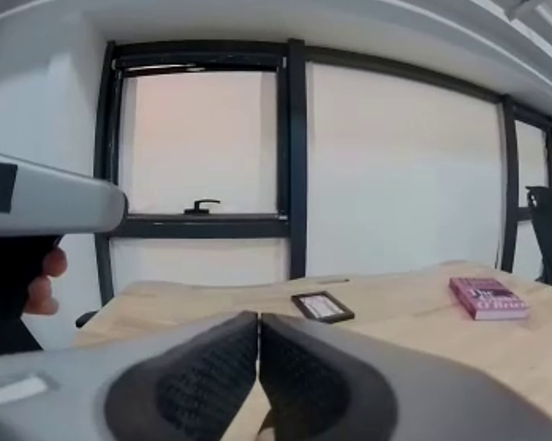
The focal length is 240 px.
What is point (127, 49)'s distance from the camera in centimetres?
88.0

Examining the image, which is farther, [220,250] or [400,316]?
[220,250]

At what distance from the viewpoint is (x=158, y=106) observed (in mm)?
998

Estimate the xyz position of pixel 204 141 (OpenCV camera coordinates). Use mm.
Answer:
(-338, -374, 1066)

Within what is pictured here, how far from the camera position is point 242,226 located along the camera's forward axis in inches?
43.09

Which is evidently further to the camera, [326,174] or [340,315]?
[326,174]

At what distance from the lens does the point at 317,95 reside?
1.134 m

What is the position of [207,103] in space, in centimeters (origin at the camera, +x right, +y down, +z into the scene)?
(-32.6, -56.2, 103.9)

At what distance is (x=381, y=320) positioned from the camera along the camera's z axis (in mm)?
563

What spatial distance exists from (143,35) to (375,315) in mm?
1452

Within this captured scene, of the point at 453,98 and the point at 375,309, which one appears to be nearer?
the point at 375,309

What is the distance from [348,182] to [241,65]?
800 mm

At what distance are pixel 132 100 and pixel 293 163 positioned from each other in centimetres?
85.6

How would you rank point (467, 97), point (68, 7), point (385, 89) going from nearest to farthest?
point (68, 7), point (385, 89), point (467, 97)

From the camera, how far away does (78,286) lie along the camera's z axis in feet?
2.632

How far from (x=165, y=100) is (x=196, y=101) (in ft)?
0.522

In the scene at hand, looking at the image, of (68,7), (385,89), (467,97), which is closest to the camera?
(68,7)

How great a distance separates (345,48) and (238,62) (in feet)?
1.902

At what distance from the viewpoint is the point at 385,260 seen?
131.8 cm

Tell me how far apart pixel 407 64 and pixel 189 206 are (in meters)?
1.480

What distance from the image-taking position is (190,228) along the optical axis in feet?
3.469

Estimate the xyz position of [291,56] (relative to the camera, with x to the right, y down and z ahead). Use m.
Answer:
(0.086, -0.777, 0.982)

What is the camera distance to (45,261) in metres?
0.098
